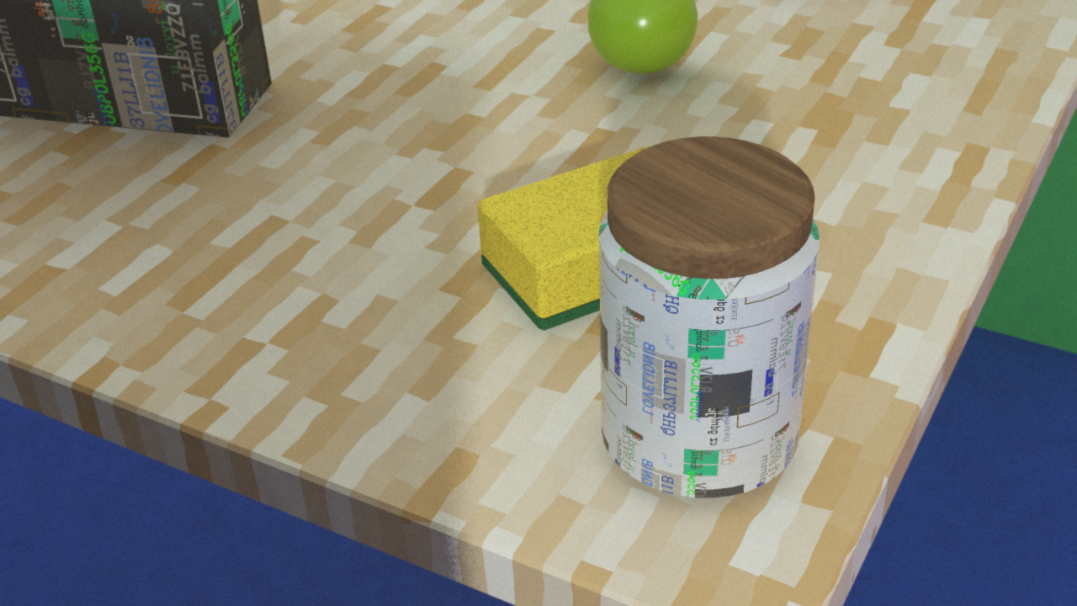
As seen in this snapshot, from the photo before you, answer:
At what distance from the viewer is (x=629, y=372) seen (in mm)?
517

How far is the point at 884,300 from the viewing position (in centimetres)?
64.1

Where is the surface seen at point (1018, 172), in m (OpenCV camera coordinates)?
(0.247, -0.067, 0.721)

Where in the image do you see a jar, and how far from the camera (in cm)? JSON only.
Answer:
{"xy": [705, 314], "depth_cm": 48.3}

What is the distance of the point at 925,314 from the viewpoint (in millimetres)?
631

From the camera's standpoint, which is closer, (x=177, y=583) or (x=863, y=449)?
(x=863, y=449)

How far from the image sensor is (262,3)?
912 millimetres

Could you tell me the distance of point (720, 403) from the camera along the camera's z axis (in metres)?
0.508

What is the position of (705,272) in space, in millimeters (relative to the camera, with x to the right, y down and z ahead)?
(57, -10, 476)

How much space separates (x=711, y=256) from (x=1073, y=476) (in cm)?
137.8

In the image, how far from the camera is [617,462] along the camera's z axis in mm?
554

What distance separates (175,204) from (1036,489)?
126.9cm

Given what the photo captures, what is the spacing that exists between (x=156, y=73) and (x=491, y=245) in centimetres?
23.7

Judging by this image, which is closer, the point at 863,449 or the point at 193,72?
the point at 863,449

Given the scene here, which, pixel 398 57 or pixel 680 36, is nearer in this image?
pixel 680 36

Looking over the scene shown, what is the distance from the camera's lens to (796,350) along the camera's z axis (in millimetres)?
512

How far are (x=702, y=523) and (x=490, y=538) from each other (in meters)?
0.081

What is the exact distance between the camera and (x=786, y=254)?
48.2 centimetres
